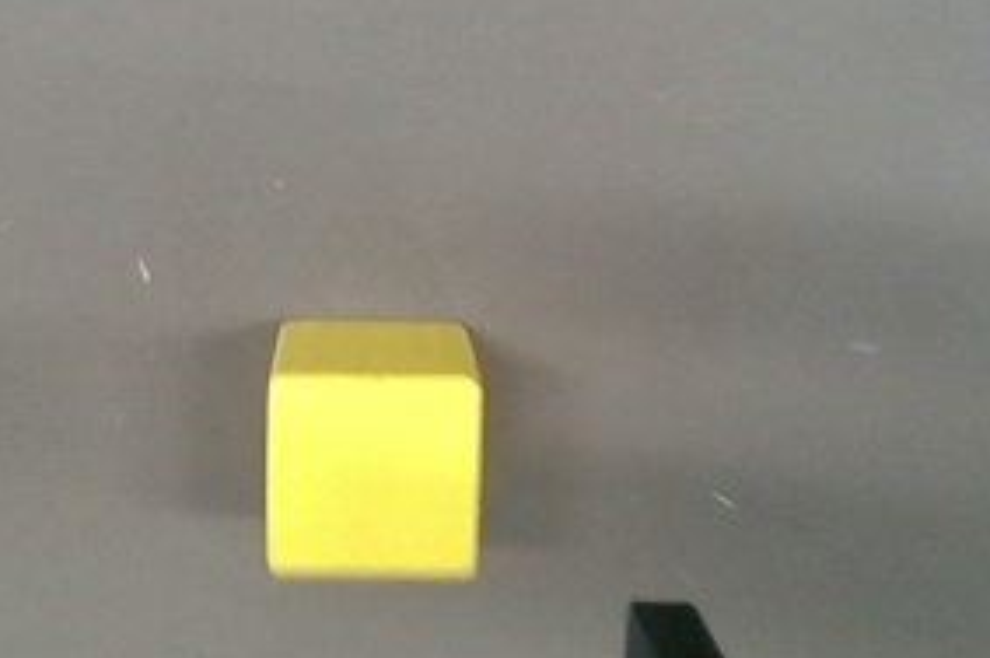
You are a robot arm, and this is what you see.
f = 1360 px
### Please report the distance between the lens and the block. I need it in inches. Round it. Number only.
12

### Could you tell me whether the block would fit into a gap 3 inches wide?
Yes.

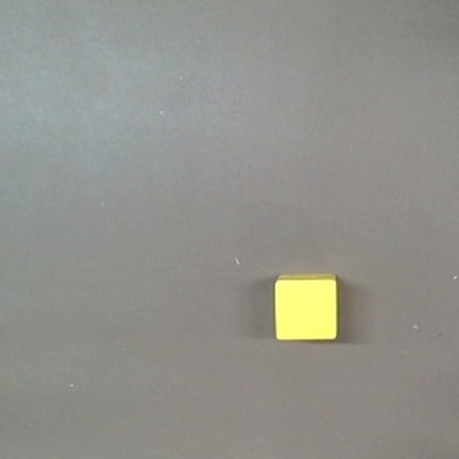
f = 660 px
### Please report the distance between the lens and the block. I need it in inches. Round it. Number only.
21

